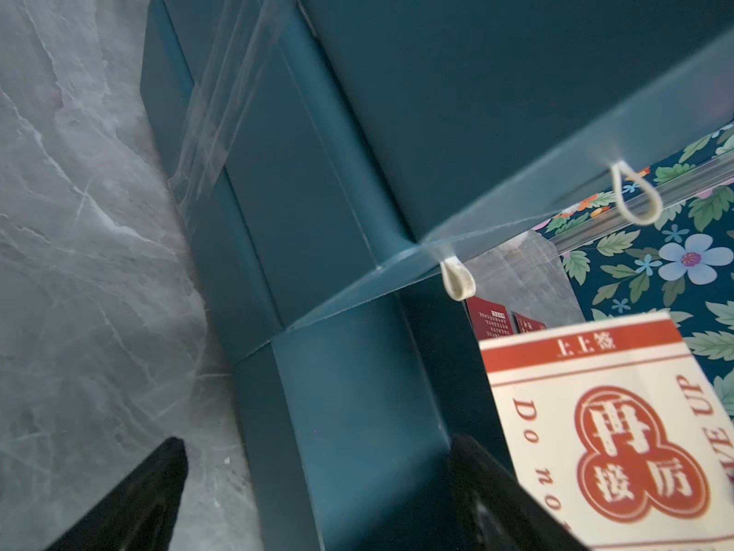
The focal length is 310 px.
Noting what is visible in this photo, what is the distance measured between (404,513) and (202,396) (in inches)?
6.51

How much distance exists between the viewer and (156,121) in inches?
7.67

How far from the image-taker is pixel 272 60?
4.15 inches

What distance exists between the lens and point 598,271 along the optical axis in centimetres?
76.2

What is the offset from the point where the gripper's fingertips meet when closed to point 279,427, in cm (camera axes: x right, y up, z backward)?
(-2.9, -1.7, -4.9)

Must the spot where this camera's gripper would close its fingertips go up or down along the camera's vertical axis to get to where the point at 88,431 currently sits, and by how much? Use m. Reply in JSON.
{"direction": "down", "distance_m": 0.019}

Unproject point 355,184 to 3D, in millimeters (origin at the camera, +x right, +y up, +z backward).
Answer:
(-4, 25, -91)

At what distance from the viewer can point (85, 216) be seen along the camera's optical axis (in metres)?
0.16

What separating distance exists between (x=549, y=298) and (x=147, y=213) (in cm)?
64.3

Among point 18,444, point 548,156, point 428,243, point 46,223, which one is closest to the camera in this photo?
point 548,156

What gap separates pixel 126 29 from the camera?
0.768ft

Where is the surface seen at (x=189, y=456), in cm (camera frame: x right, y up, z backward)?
(-9.7, -9.2, -15.4)

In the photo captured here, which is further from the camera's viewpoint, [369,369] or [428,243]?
[369,369]

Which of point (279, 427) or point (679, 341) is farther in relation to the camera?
point (679, 341)

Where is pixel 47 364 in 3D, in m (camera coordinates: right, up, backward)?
(-0.155, -0.041, -0.128)

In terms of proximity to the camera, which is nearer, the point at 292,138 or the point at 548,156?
the point at 548,156

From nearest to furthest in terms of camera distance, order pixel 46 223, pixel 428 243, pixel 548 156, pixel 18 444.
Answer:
pixel 548 156
pixel 428 243
pixel 18 444
pixel 46 223

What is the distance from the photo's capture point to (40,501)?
111mm

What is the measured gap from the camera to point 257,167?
0.12 m

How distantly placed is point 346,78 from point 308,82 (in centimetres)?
1.4

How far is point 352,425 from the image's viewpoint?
8.94 inches

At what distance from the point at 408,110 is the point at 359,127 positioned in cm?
1.8

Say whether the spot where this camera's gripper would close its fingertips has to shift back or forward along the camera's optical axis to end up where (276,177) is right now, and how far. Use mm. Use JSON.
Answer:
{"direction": "forward", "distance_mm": 21}

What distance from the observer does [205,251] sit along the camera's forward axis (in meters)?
0.17

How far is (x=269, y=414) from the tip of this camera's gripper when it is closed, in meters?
0.07

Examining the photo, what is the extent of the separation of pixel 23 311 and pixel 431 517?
0.29 metres

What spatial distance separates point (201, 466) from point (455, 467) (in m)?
0.14
